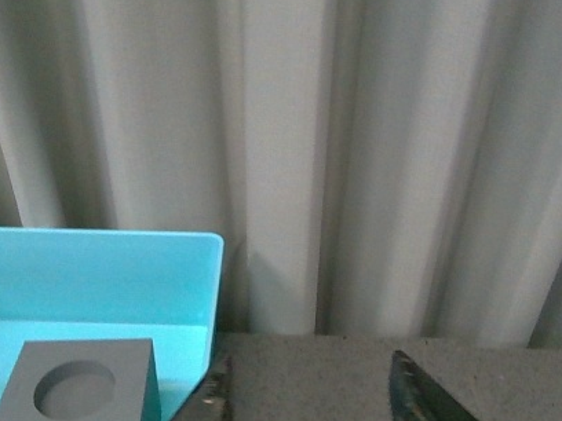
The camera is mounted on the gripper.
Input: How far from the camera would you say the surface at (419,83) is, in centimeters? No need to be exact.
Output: Roughly 41 centimeters from the viewpoint.
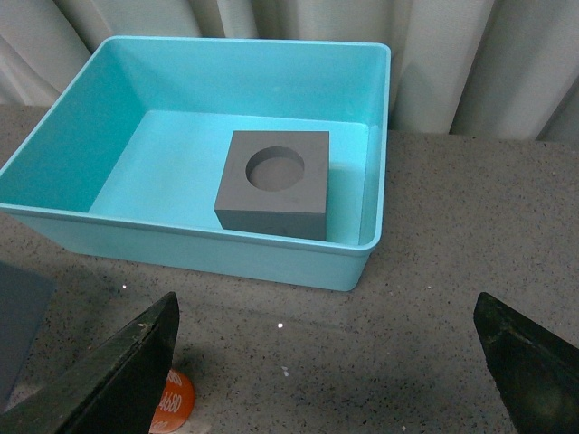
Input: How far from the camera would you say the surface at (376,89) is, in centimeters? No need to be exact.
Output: Roughly 39 centimeters from the viewpoint.
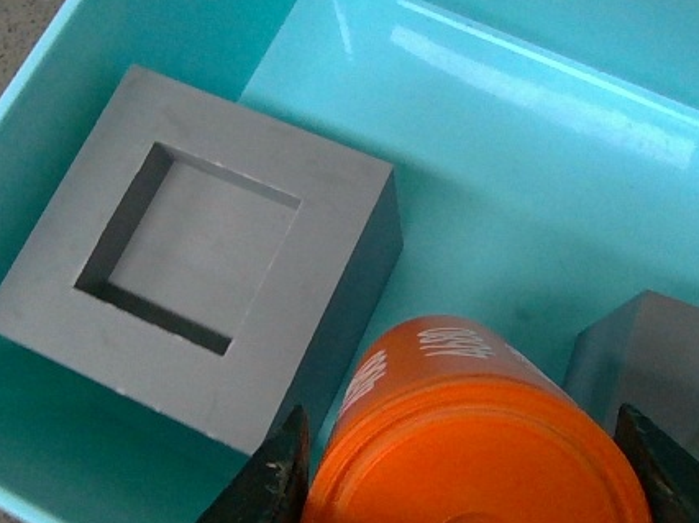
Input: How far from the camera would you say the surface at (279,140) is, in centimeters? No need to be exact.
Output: Roughly 19 centimeters from the viewpoint.
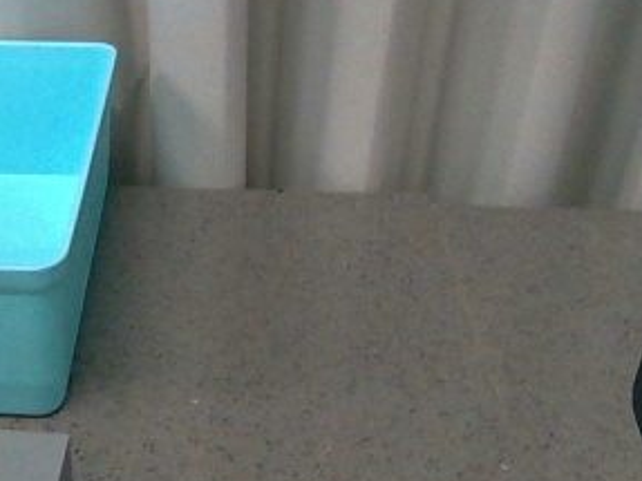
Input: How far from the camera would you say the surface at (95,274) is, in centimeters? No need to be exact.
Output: Roughly 53 centimeters from the viewpoint.
